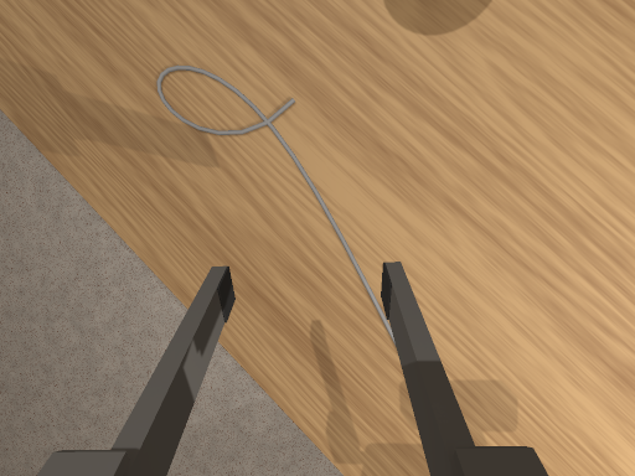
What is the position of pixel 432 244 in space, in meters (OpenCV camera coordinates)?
(0.091, 0.005, 0.257)

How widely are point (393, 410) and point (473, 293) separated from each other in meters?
0.125

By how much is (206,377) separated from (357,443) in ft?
4.190

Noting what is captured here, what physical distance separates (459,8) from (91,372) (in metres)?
1.962

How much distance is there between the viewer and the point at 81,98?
32.4cm

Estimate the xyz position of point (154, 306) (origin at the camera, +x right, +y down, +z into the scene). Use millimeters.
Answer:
(-711, 300, 1412)

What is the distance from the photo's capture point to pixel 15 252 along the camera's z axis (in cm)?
158.4

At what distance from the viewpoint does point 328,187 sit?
27.2cm

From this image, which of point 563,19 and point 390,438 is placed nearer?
point 563,19

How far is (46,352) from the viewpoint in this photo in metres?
1.621

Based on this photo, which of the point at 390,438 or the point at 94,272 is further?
the point at 94,272

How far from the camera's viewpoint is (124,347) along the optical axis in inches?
58.51

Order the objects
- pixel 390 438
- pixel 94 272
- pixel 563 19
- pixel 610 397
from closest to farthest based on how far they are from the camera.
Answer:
pixel 563 19 → pixel 610 397 → pixel 390 438 → pixel 94 272

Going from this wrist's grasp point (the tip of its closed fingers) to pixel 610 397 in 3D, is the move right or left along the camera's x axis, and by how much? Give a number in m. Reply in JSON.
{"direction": "right", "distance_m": 0.222}

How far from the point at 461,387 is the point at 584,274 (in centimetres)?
12.6

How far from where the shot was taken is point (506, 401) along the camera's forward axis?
258 mm

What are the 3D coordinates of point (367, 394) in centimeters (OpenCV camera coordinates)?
(4.5, 13.9, 28.8)

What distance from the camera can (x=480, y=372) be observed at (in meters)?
0.260

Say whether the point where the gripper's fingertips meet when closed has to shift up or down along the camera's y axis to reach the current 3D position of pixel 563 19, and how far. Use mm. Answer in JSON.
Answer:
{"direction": "up", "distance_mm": 167}

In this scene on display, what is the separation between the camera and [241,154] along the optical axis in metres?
0.288

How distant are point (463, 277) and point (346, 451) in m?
0.195

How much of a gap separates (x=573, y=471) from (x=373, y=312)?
7.62 inches

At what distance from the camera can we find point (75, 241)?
4.848ft

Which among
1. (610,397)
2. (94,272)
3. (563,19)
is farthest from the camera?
(94,272)

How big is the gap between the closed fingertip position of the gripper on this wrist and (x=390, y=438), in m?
0.218

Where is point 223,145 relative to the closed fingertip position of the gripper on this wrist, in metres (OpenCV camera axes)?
(-0.079, -0.104, 0.138)
